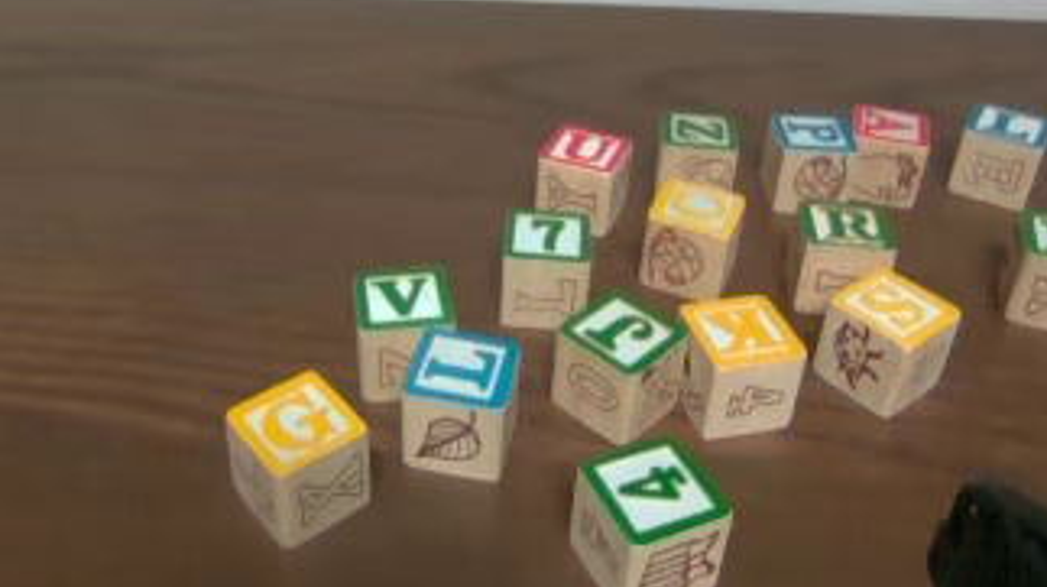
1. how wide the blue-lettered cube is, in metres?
Maybe 0.031 m.
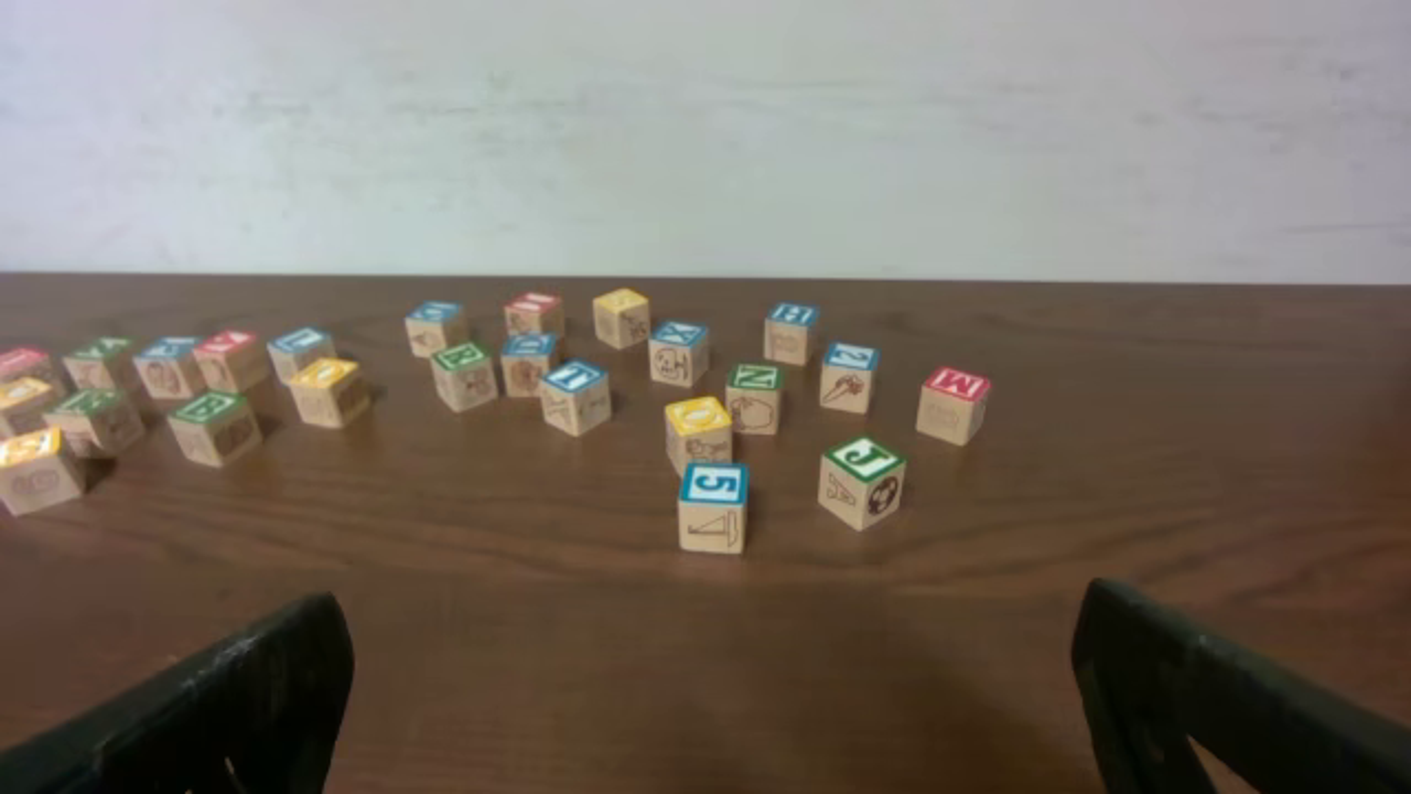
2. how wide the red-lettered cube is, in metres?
Maybe 0.034 m.
